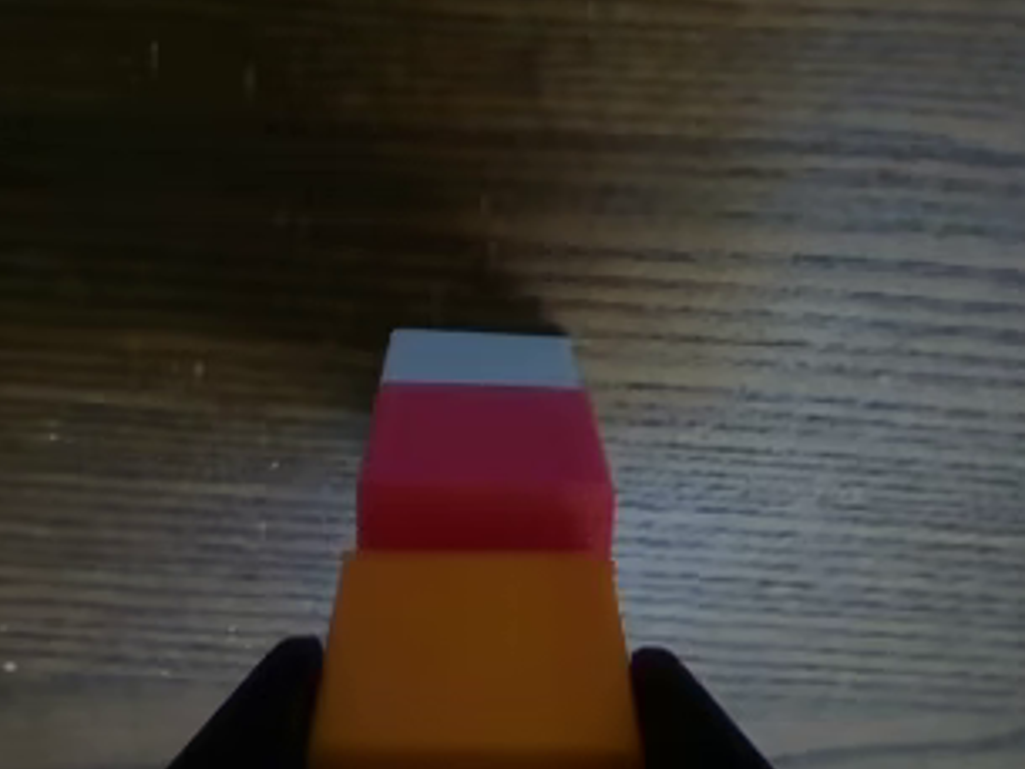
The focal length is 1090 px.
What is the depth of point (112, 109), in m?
0.149
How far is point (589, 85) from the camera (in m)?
0.148
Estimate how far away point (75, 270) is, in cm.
15.5
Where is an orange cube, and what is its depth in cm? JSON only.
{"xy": [472, 723], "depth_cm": 8.0}
